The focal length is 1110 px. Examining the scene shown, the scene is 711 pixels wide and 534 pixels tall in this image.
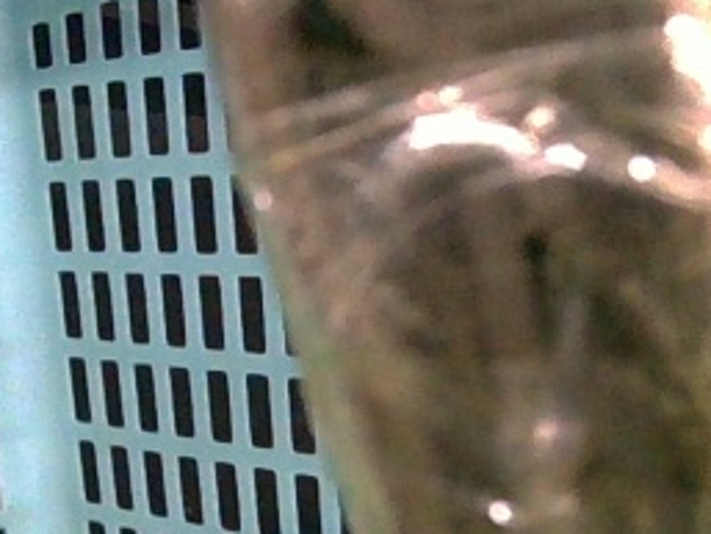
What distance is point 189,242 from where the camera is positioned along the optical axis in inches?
11.80

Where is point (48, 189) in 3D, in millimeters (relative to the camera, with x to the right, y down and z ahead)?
(-91, -22, 335)

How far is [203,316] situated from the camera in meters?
0.30

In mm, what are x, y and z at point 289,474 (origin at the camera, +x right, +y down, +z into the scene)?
(-18, 55, 289)

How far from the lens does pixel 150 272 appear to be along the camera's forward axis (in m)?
0.31

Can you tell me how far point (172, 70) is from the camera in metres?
0.29

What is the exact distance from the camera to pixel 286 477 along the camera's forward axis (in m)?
0.29

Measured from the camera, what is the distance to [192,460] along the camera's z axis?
1.025ft

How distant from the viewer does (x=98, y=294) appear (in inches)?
12.98

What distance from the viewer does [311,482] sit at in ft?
0.93

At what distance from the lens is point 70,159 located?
12.75 inches
